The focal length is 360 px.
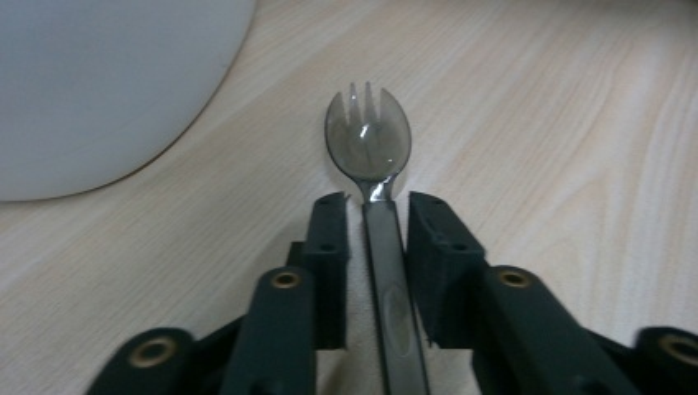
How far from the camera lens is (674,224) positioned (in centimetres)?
15.4

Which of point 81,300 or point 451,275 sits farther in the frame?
point 81,300

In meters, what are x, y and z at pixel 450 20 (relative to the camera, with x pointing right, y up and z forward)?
(0.065, 0.115, 0.230)

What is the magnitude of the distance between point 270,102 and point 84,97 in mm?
90

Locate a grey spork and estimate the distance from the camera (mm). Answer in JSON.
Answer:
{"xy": [367, 144], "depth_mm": 156}

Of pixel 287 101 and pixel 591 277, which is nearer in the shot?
pixel 591 277

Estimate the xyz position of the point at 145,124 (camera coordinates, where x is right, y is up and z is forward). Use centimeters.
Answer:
(-9.8, 3.5, 17.1)

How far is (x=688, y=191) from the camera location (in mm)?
164

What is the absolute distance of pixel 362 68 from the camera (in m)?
0.20

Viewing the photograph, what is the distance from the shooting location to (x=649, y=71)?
0.21 meters

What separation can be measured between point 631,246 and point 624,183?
0.03m

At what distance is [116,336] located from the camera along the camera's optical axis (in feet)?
0.39

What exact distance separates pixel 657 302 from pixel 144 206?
206 millimetres

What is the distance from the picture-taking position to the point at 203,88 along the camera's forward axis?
182 millimetres

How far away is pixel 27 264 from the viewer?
0.434 ft

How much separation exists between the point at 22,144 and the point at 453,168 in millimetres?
198

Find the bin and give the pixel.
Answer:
(89, 84)

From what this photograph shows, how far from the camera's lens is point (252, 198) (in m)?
0.15

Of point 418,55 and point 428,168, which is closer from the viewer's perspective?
point 428,168
